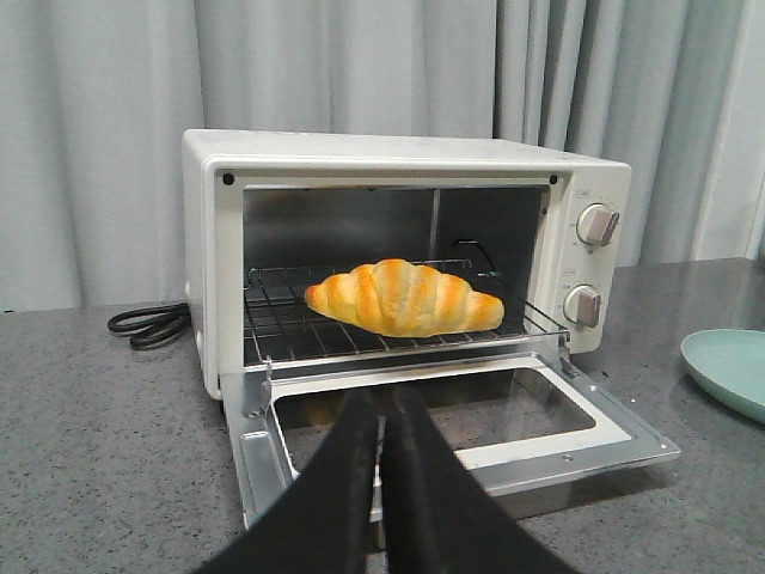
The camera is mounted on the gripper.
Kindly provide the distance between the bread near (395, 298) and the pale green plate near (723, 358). 37.1 centimeters
